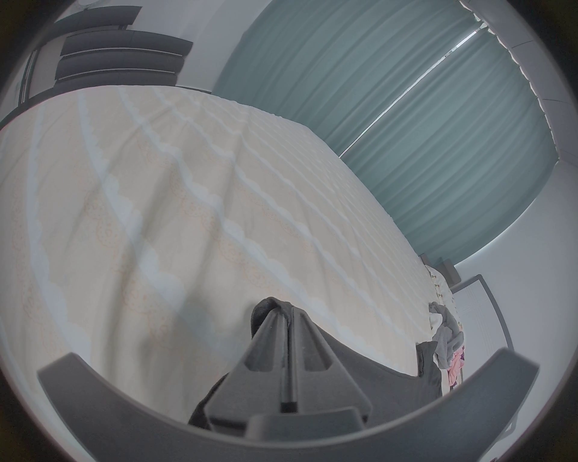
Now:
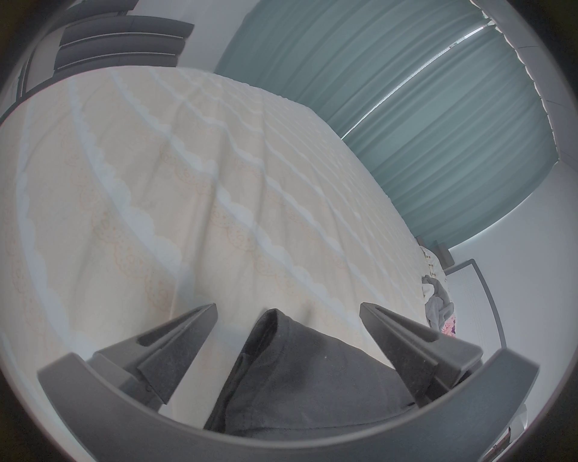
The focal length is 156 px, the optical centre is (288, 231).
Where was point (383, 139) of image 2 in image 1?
[384, 155]
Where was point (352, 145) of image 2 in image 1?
[352, 162]
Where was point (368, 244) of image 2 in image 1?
[368, 287]
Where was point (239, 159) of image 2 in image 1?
[186, 197]
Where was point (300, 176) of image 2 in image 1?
[278, 210]
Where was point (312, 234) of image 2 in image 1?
[283, 299]
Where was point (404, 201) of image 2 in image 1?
[408, 218]
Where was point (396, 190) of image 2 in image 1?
[399, 207]
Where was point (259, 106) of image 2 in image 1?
[242, 122]
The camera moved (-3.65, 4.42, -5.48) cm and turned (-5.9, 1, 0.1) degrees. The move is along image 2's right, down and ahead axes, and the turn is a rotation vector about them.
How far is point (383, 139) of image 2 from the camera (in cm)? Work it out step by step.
In image 1: (384, 155)
Lens distortion: too large to triangulate
Depth by eye ≈ 112.0 cm
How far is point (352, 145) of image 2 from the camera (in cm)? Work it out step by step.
In image 1: (352, 162)
Lens distortion: too large to triangulate
Depth by eye ≈ 125.8 cm
